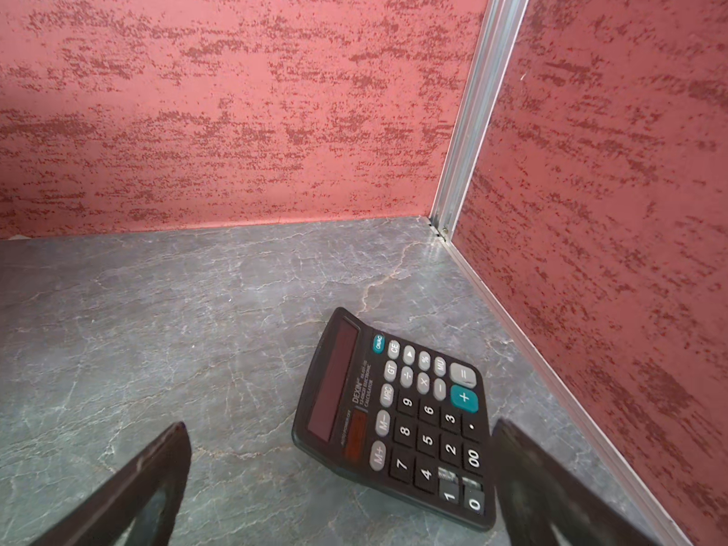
### how far r the fingers from the calculator near (390, 416)
About 6.0 inches from the calculator near (390, 416).

